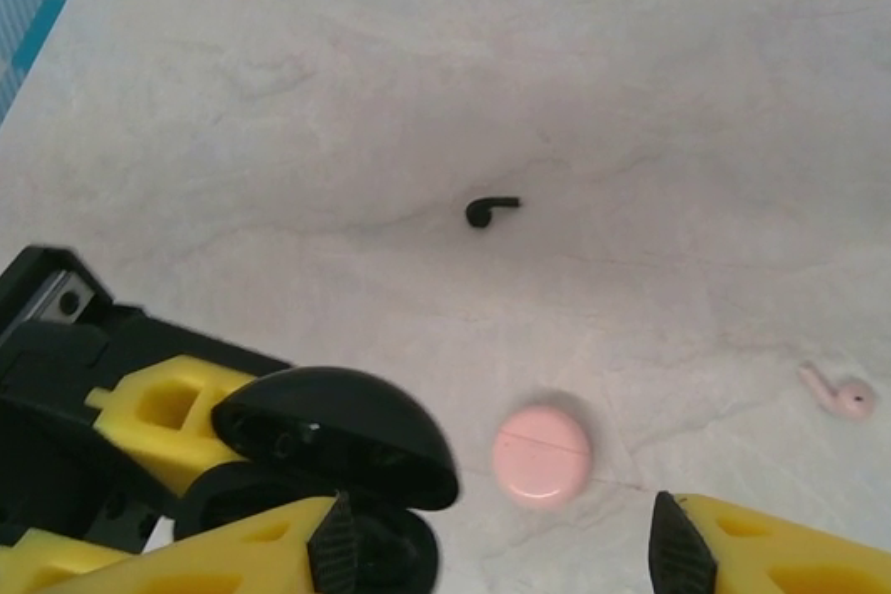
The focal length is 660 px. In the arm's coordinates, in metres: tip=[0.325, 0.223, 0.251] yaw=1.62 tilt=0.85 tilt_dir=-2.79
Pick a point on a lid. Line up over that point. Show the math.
Lid: at (343, 429)
Going straight down, the gripper lands at: (662, 520)
Gap right in the image: about -0.032 m
Gap up in the image: about 0.017 m
Image right, in the arm's axes = (cos(yaw), sin(yaw)) = (cos(1.62), sin(1.62)) = (-0.049, 0.999)
Image up, in the arm's axes = (-sin(yaw), cos(yaw)) = (-0.999, -0.049)
Move = gap right * image right + gap up * image up = -0.032 * (-0.049, 0.999) + 0.017 * (-0.999, -0.049) = (-0.015, -0.033) m
Target = tip + move = (0.325, 0.223) + (-0.015, -0.033) = (0.310, 0.190) m
Length of the move = sqrt((-0.015)^2 + (-0.033)^2) = 0.036 m
Already lined up (within 0.02 m)? 0.036 >= 0.02, so no
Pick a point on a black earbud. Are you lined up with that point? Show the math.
Black earbud: at (477, 213)
Going straight down, the gripper lands at: (662, 520)
Gap right in the image: about -0.089 m
Gap up in the image: about 0.168 m
Image right, in the arm's axes = (cos(yaw), sin(yaw)) = (cos(1.62), sin(1.62)) = (-0.049, 0.999)
Image up, in the arm's axes = (-sin(yaw), cos(yaw)) = (-0.999, -0.049)
Move = gap right * image right + gap up * image up = -0.089 * (-0.049, 0.999) + 0.168 * (-0.999, -0.049) = (-0.163, -0.097) m
Target = tip + move = (0.325, 0.223) + (-0.163, -0.097) = (0.162, 0.126) m
Length of the move = sqrt((-0.163)^2 + (-0.097)^2) = 0.190 m
Lined up (within 0.02 m)? 0.190 >= 0.02, so no
